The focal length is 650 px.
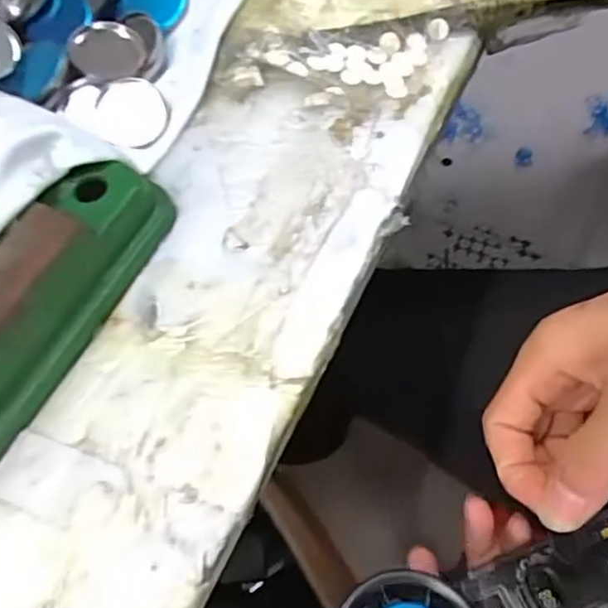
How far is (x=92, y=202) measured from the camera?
26.8 cm

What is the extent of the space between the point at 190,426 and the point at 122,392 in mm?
30

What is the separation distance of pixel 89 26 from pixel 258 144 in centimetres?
9.4

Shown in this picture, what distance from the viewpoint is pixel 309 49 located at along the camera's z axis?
11.93 inches

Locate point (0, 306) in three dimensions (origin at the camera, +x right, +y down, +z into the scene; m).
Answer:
(-0.101, 0.001, 0.231)

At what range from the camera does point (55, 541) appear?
0.23 meters

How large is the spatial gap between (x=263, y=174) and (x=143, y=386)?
0.11 meters

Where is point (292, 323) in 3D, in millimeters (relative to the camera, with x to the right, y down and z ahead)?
(-4, 8, 261)

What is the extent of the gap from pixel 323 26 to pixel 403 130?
0.214 ft

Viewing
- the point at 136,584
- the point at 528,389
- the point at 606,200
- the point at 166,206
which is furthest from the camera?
the point at 606,200

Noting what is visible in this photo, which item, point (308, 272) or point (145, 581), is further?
point (308, 272)

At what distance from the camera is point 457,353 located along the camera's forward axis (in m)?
0.51

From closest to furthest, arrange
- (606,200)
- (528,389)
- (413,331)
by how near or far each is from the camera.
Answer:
(528,389), (413,331), (606,200)

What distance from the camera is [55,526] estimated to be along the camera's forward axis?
0.23m

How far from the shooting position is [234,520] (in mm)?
230

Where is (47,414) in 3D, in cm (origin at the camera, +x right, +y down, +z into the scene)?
(-9.4, 4.1, 25.2)

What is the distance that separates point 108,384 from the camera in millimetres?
253

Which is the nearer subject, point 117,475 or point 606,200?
point 117,475

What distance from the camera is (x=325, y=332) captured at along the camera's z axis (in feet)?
0.85

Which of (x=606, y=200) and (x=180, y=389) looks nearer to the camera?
(x=180, y=389)

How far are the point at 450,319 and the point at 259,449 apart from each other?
1.005ft

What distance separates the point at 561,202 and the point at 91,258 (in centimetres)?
107.7

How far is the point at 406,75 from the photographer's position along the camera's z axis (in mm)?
302
